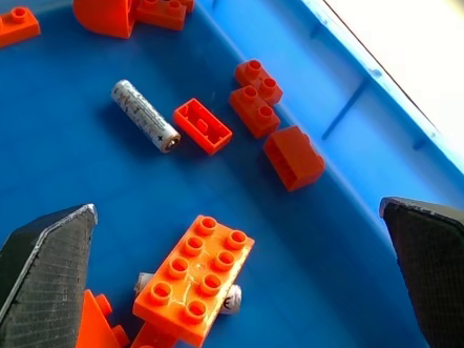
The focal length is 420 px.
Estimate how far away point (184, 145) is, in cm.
21.9
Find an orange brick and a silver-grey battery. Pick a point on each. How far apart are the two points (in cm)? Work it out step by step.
Orange brick: at (181, 301), depth ~ 15.6 cm
Silver-grey battery: at (127, 98), depth ~ 21.1 cm
Difference in the image plane ~ 9.4 cm
Depth difference = 21.1 - 15.6 = 5.5 cm
Total distance = sqrt(difference in the image plane**2 + depth difference**2) = sqrt(9.4**2 + 5.5**2) = 10.9 cm
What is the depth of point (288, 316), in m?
0.180
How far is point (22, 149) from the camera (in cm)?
20.3
